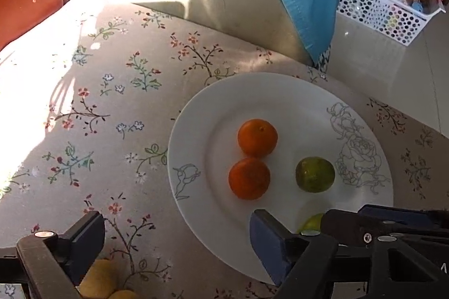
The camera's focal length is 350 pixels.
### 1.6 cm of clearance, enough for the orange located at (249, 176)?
no

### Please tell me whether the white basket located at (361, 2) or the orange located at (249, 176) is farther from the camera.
the white basket

